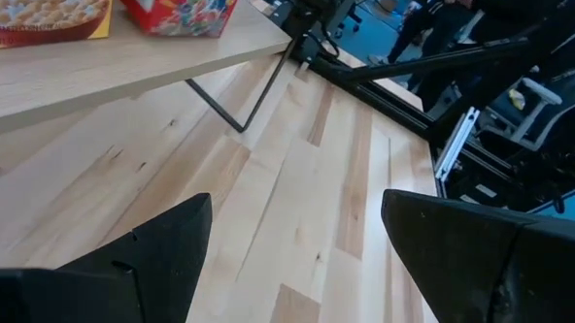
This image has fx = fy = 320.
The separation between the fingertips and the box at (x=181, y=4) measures 0.18 m.
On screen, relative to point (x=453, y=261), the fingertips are higher.
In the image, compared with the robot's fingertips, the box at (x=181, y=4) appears higher.
